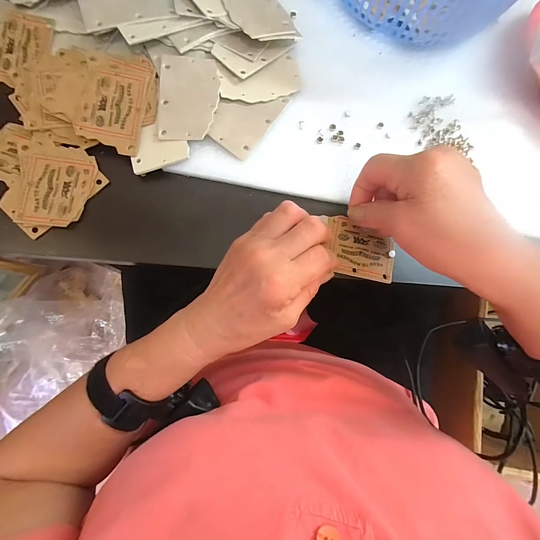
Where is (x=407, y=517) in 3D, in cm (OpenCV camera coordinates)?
(7.7, 13.9, 15.3)

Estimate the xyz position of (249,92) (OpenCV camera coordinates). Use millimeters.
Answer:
(-20, -173, 267)

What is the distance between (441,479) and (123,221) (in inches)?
12.58

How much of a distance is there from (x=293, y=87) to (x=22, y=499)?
0.43 m

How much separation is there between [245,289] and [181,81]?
0.21 m

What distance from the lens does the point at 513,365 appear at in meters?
0.22

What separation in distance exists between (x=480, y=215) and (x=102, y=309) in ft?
3.06

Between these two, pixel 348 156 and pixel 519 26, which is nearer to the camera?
pixel 348 156

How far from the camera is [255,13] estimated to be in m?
0.26

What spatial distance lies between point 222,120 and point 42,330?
0.79m

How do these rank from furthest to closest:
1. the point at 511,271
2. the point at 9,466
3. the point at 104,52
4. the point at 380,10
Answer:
the point at 380,10 > the point at 104,52 > the point at 9,466 > the point at 511,271

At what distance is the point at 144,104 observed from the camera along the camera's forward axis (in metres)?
0.26

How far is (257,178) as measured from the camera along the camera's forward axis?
0.860 feet

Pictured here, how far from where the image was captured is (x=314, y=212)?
0.881 ft

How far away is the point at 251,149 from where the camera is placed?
26.4cm

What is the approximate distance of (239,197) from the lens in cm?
26.5

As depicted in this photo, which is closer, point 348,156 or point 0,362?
point 348,156

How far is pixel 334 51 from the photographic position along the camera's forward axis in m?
0.30

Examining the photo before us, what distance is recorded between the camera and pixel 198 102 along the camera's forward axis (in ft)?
0.83

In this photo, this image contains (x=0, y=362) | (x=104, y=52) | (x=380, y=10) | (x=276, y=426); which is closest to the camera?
(x=276, y=426)

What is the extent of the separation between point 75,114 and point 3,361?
0.94 metres

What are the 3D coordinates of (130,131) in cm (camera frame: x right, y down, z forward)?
(-12.9, -12.7, 25.1)
